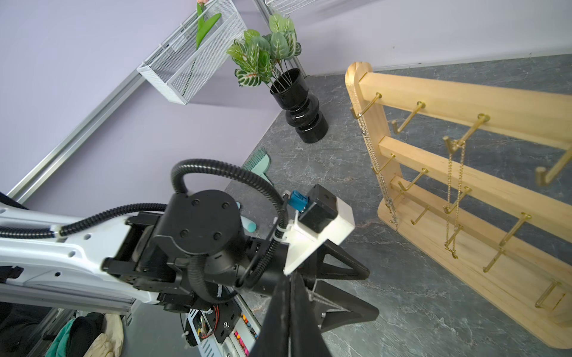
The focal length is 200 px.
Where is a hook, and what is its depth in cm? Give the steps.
Location: (453, 144)
Endpoints: (446, 146), (489, 118)
Size in pixels = sqrt((489 - 446)^2 + (146 - 118)^2) = 51 px
True size ≈ 3.3 cm
Depth = focal length * true size / size in pixels = 200 * 3.3 / 51 = 12.9 cm
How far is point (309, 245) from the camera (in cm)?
18.4
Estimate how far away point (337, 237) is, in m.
0.176
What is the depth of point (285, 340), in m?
0.063
